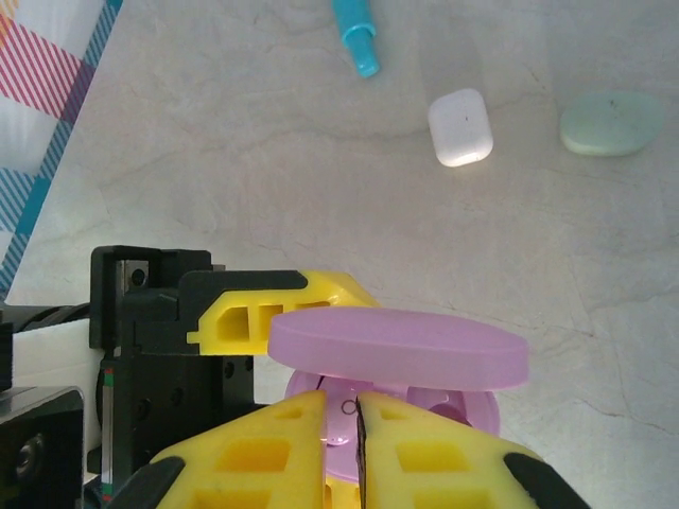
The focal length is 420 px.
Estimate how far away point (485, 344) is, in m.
0.082
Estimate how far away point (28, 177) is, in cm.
57.4
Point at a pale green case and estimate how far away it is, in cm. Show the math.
Pixel: (610, 124)
Edges: (611, 91), (611, 156)
Size in the image = 156 - 91 = 65 px
Real size ≈ 4.3 cm
Distance from the camera = focal length * real size / size in the image = 420 * 4.3 / 65 = 27.8 cm
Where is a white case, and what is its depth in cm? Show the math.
Pixel: (462, 127)
Edges: (452, 93), (468, 164)
Size in the image = sqrt((468 - 452)^2 + (164 - 93)^2) = 73 px
Real size ≈ 5.8 cm
Distance from the camera = focal length * real size / size in the image = 420 * 5.8 / 73 = 33.4 cm
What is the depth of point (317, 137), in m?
0.397
